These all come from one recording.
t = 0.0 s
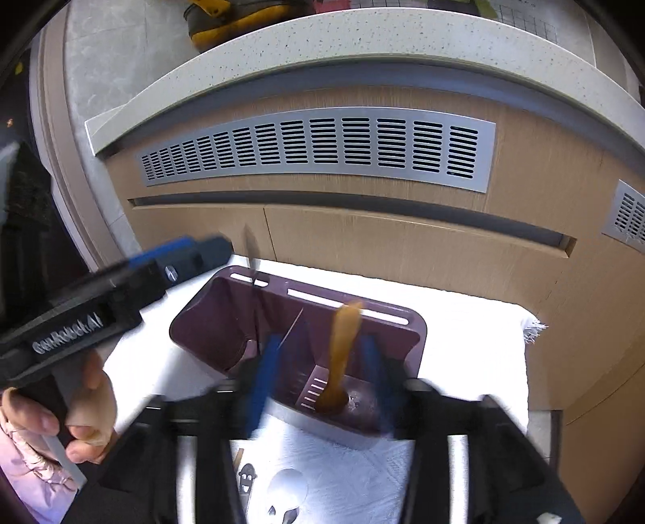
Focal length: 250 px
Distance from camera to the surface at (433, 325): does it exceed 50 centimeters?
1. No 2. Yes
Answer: 1
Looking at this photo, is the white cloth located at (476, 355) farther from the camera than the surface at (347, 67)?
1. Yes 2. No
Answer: 1
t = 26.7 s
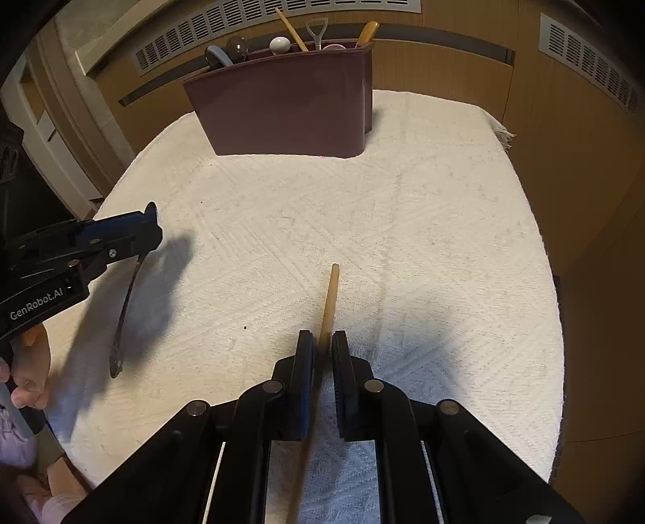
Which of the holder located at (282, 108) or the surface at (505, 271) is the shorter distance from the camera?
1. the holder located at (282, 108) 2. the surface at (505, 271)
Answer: 2
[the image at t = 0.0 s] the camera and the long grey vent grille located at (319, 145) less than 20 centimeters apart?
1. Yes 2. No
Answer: 2
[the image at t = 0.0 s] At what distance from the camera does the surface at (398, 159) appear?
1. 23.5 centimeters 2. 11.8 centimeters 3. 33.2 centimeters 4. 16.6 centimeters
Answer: 1
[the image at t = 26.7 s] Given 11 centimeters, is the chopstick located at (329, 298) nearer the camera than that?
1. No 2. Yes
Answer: 1
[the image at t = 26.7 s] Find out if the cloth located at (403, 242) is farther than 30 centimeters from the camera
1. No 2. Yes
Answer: 1
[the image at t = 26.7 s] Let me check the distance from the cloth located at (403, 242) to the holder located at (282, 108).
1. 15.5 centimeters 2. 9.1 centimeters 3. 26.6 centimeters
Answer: 1
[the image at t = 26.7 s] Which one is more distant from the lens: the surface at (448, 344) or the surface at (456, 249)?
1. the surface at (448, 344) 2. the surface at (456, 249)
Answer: 2
